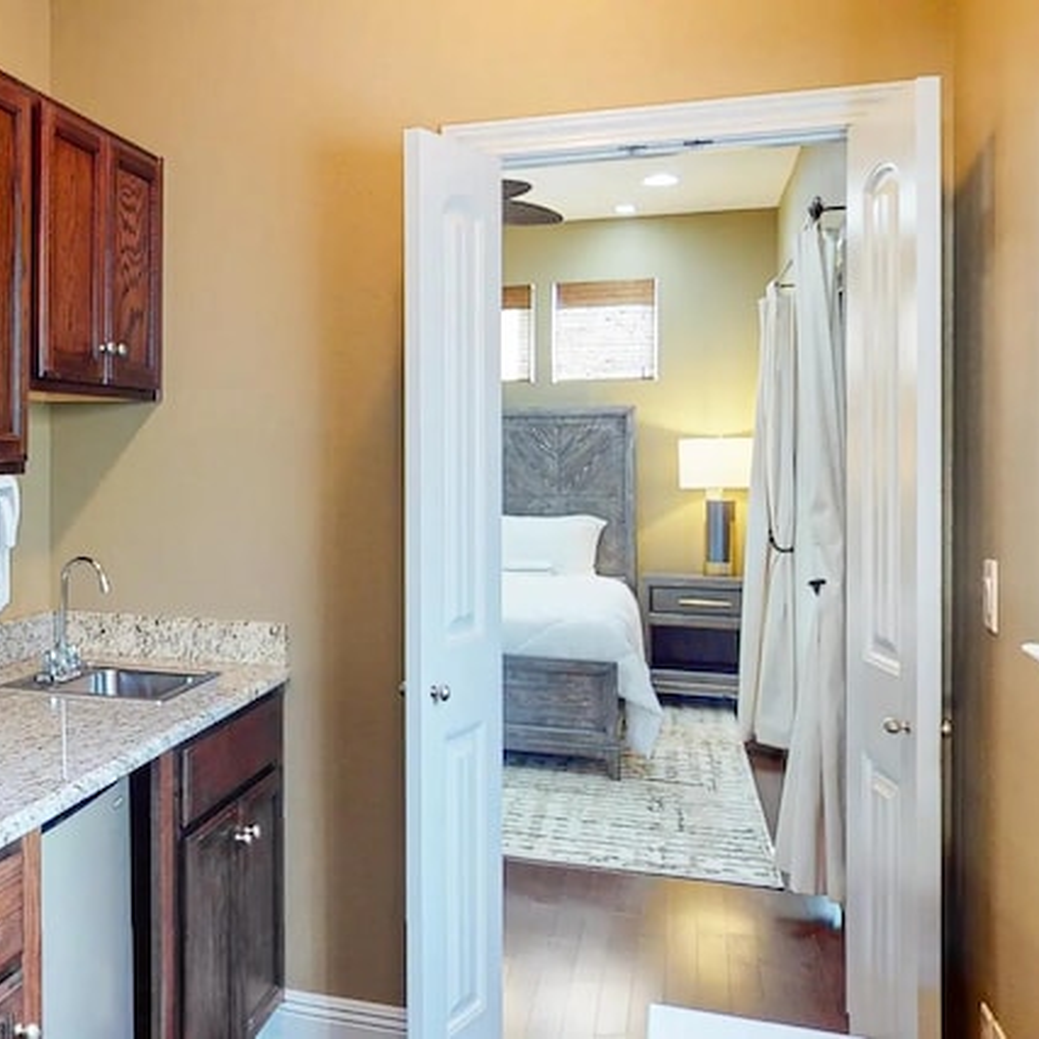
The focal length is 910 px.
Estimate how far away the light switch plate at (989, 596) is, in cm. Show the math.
Edges: (990, 558), (990, 633)
Real span: about 14.6 cm
Apparent span = 633 - 558 = 75 px
Distance from the camera = focal length * real span / apparent span = 910 * 14.6 / 75 = 177.1 cm
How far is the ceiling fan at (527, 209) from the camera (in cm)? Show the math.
Edges: (502, 216), (563, 216)
Real span: about 27.4 cm
Apparent span = 563 - 502 = 61 px
Distance from the camera = focal length * real span / apparent span = 910 * 27.4 / 61 = 408.8 cm
